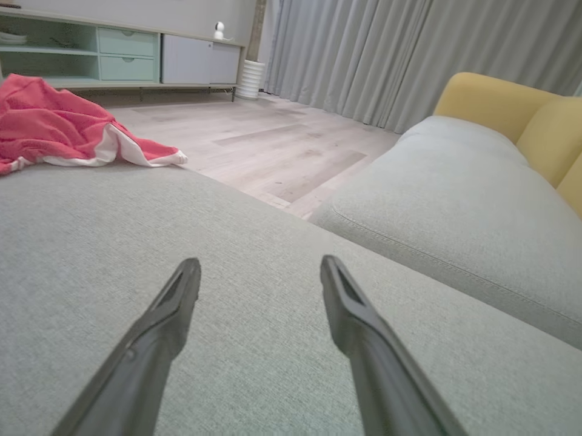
Prompt: Range to the spot at (241, 115) in centimeters? Round it. Answer in a sentence.
Response: The spot at (241, 115) sits 254 cm from the camera.

Prompt: Can you tell me whether the spot at (180, 398) or the spot at (132, 189) is closer to the camera? Answer in a sentence.
Response: Of the spot at (132, 189) and the spot at (180, 398), the one nearer the lens is the spot at (180, 398).

Prompt: Does the spot at (94, 112) fall at a range of less than 90 cm from the camera? True or false?
Response: true

